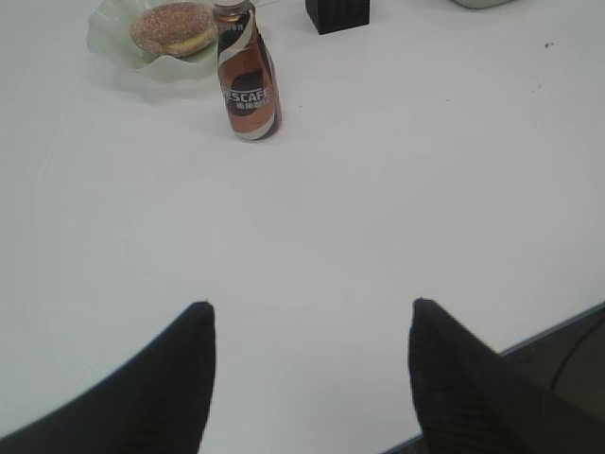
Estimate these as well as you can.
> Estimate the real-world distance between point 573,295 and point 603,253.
2.1 inches
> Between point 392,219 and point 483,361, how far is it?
13.7 inches
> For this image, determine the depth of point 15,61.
25.4 inches
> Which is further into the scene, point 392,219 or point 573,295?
point 392,219
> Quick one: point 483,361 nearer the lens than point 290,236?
yes
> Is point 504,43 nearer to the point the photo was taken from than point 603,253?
no
